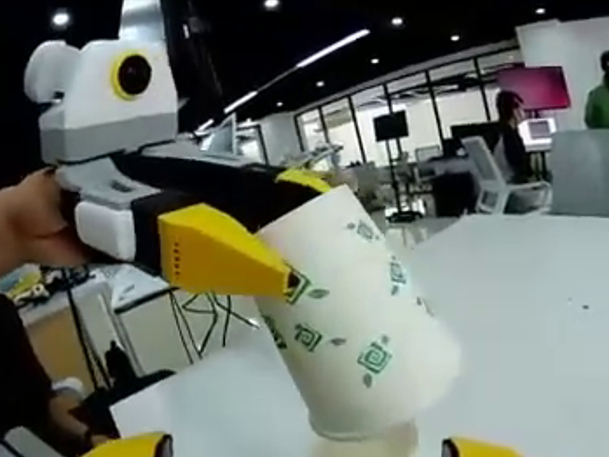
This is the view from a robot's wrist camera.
distance camera to the spot at pixel 372,74: 5.56 m.
distance camera to the spot at pixel 435,100: 5.28 m.
distance camera to the spot at pixel 466,142: 2.22 m.
distance camera to the spot at pixel 334,416: 0.13 m.
